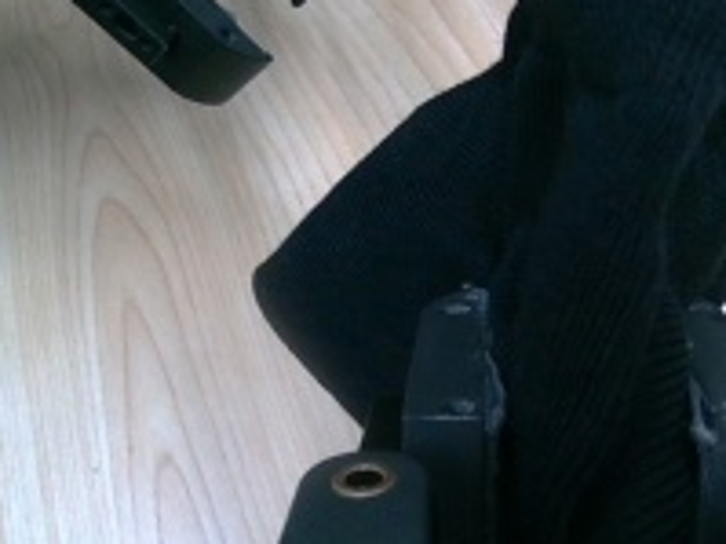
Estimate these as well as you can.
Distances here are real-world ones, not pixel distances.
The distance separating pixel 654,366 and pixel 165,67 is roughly 15.4 centimeters.
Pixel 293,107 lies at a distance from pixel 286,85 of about 0.9 centimeters.
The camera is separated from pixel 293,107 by 25.8 centimeters.
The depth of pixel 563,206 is 7.1 centimeters.
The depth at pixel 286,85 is 26.3 centimeters.
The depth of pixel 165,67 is 19.5 centimeters.
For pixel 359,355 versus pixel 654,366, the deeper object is pixel 359,355.
